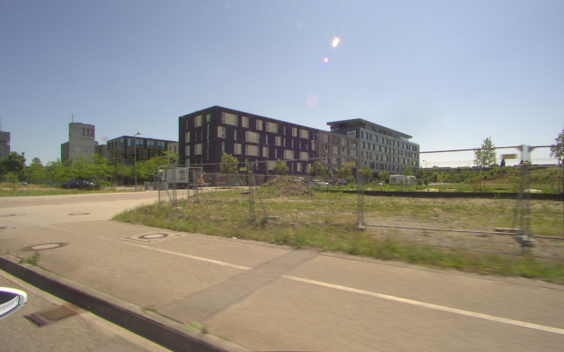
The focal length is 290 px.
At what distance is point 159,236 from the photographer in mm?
7030

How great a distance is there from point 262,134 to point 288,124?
33.8 ft

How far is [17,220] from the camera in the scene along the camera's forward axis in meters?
9.66

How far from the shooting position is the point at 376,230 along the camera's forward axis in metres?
7.98

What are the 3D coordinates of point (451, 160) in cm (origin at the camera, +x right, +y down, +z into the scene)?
(395, -47, 675)

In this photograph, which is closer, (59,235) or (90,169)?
(59,235)

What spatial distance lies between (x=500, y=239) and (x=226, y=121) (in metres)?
58.8

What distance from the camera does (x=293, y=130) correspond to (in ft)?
255

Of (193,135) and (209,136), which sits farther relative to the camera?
(193,135)

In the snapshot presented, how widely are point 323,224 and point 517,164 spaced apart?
4380 mm

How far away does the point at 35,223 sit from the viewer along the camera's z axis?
28.9 feet

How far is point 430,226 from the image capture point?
8684 millimetres

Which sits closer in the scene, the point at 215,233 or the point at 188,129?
the point at 215,233

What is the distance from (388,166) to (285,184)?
1997 centimetres

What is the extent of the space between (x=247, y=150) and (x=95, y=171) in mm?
30394

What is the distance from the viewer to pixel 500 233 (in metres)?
7.13

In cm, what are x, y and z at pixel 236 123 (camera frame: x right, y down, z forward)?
(-1006, -1240, 6378)

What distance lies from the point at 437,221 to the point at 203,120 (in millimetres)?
59266

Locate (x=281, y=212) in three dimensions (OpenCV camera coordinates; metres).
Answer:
(-0.05, 1.36, 13.08)

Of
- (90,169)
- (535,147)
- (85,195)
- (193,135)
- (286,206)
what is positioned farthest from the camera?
(193,135)

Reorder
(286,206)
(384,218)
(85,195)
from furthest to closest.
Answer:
1. (85,195)
2. (286,206)
3. (384,218)

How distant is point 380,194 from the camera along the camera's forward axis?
1158 inches

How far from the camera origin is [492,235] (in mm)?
6783
